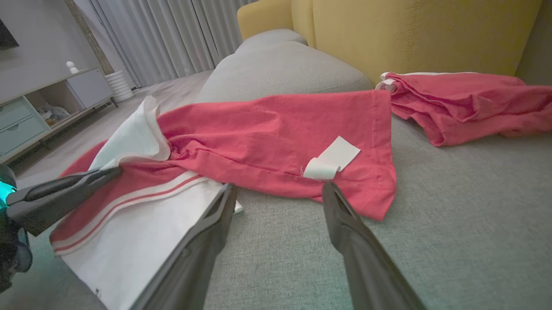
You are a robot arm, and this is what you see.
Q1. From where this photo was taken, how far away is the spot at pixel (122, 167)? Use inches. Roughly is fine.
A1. 8 inches

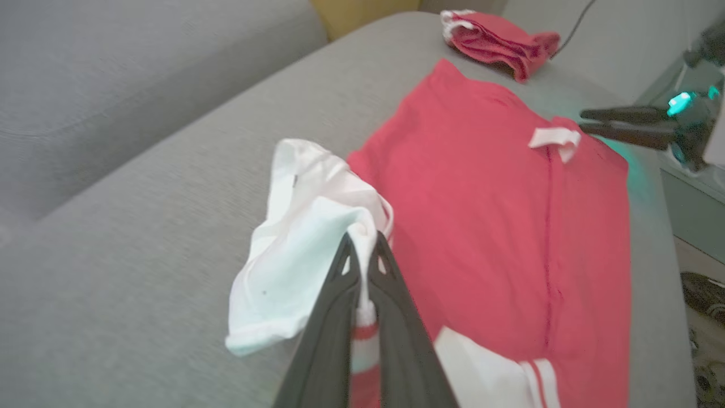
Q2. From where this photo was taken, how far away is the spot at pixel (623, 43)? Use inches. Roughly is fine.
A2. 27 inches

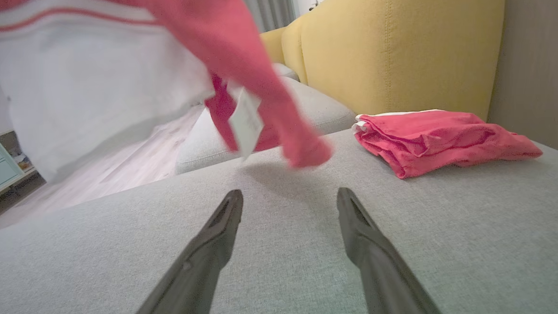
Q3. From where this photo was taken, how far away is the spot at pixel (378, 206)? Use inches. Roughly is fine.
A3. 9 inches

